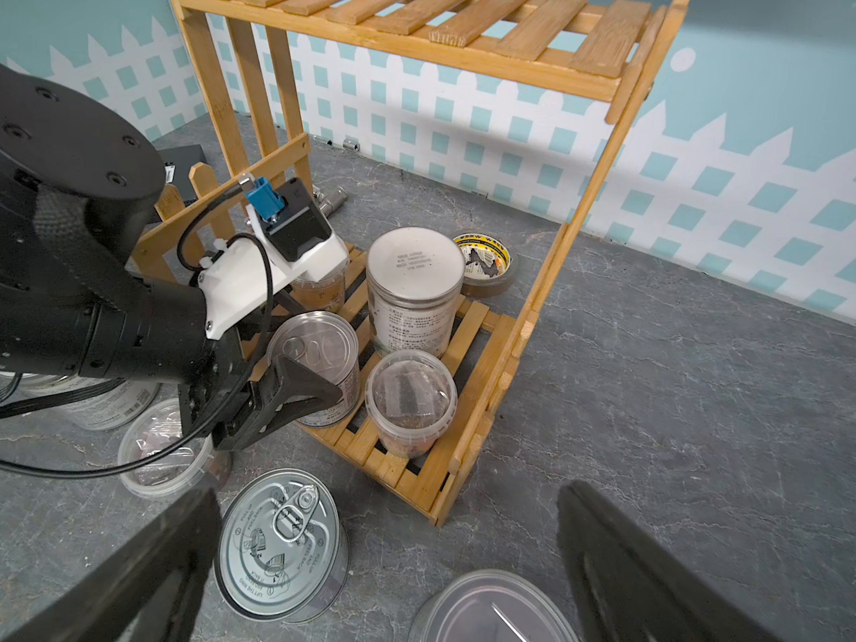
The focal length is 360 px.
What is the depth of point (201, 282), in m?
0.232
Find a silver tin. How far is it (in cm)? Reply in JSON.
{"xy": [282, 560], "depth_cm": 21.3}
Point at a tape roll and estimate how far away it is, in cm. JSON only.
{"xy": [492, 264], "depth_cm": 47.0}
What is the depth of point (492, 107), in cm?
53.0
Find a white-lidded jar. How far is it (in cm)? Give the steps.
Location: (413, 264)
Opposite edges: (368, 290), (459, 292)
Size in the image = sqrt((459 - 368)**2 + (292 - 290)**2) = 91 px
Physical size ~ 7.6 cm
Depth = focal length * physical size / size in the image = 360 * 7.6 / 91 = 30.1 cm
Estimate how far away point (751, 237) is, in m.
0.465
